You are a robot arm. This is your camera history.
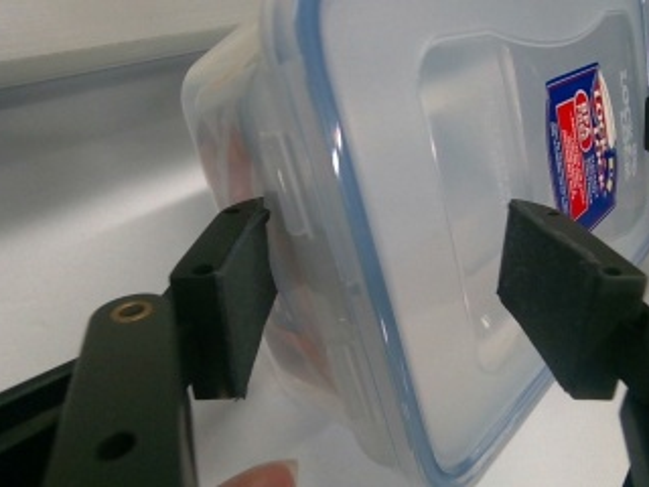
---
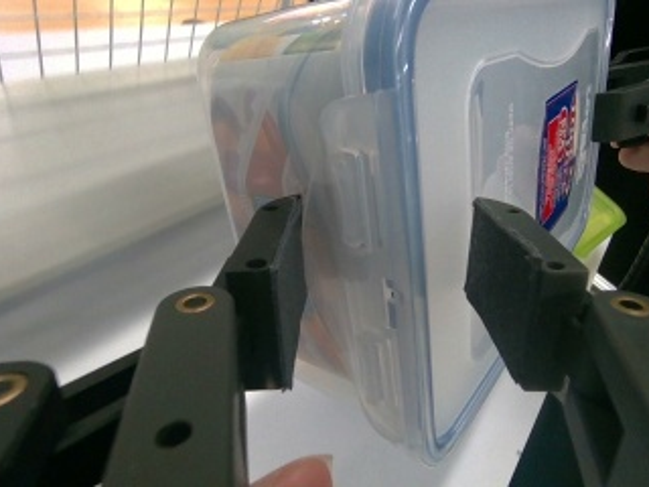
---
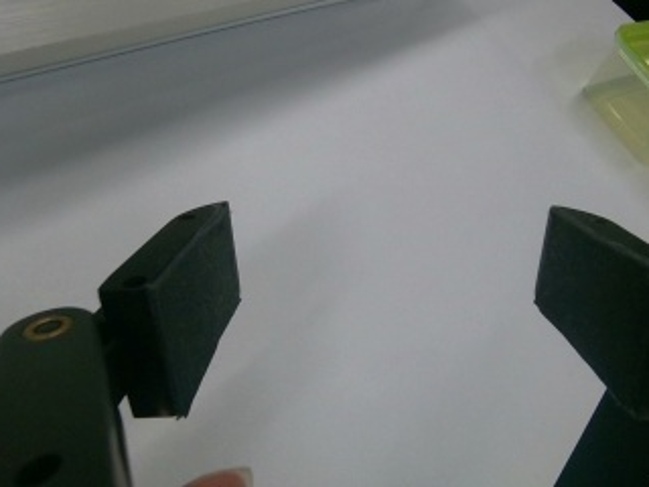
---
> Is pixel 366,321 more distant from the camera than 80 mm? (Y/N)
Y
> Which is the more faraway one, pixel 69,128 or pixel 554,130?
pixel 554,130
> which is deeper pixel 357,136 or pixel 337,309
pixel 357,136
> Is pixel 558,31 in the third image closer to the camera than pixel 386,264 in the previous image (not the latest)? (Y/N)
N
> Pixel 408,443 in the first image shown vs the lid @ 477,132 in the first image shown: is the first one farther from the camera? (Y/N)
N
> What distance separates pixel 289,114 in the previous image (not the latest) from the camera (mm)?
116
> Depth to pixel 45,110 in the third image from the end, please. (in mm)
159
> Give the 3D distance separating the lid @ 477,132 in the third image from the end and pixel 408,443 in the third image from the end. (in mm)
87
